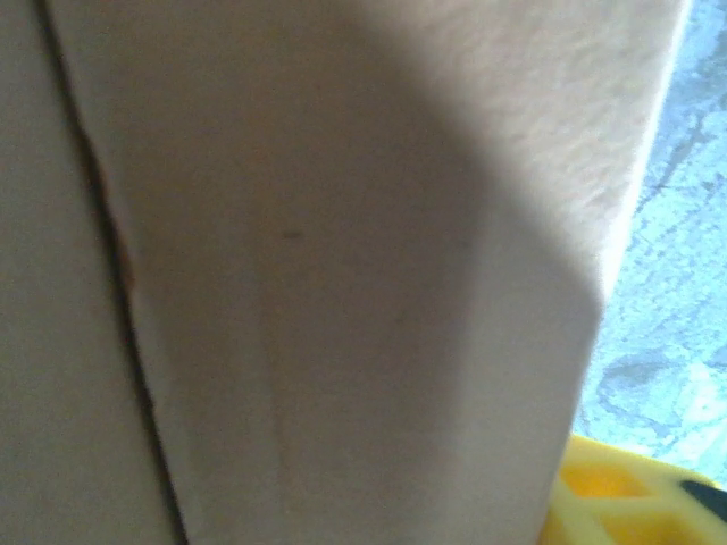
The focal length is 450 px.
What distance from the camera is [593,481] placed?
0.070 metres

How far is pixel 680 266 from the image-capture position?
0.135m

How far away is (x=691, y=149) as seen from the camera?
0.397 feet

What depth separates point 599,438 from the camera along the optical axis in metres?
0.168

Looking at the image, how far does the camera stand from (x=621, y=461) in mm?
68

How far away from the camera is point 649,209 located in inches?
5.10

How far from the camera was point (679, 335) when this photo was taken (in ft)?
0.477

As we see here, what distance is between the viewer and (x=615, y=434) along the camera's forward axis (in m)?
0.167

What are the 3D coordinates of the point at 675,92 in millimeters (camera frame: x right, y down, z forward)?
(81, -48, 116)

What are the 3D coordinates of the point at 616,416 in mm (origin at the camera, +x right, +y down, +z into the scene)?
(91, 53, 163)

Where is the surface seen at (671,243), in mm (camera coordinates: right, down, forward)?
(91, -9, 133)

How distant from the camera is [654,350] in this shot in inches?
5.87
